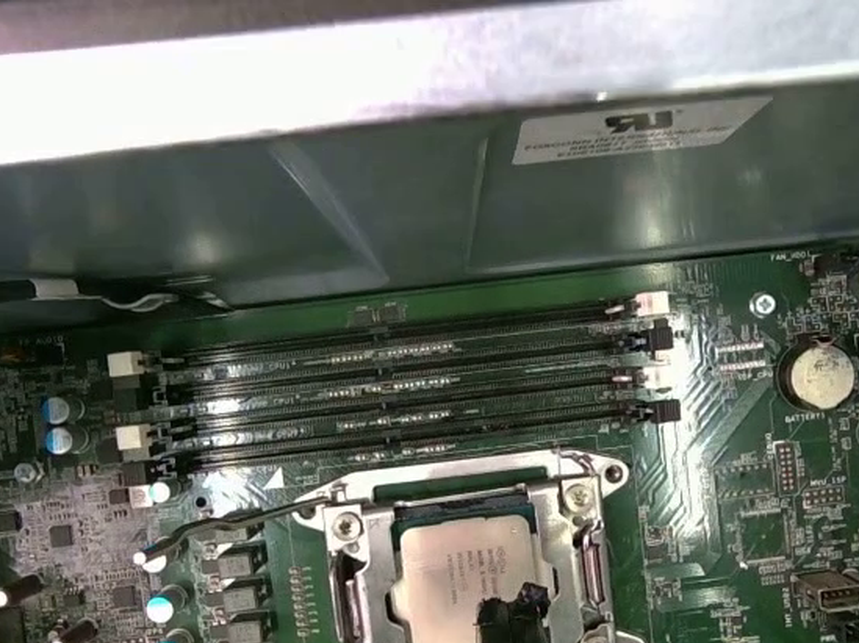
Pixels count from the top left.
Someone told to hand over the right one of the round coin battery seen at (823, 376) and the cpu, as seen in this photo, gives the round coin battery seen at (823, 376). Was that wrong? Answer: no
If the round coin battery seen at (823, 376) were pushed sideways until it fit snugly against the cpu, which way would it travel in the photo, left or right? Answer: left
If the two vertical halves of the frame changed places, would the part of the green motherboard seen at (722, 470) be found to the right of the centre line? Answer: no
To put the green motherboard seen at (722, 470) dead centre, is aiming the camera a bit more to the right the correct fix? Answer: yes
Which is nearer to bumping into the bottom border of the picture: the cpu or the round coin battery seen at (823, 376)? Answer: the cpu
